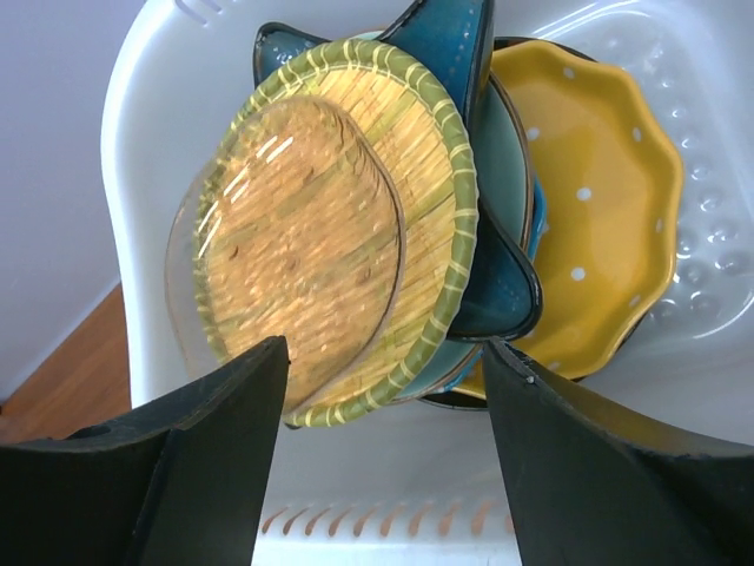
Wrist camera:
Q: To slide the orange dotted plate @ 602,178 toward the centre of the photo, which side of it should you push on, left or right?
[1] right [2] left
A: 1
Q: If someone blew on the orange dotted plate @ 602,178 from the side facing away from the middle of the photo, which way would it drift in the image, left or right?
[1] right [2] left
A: 2
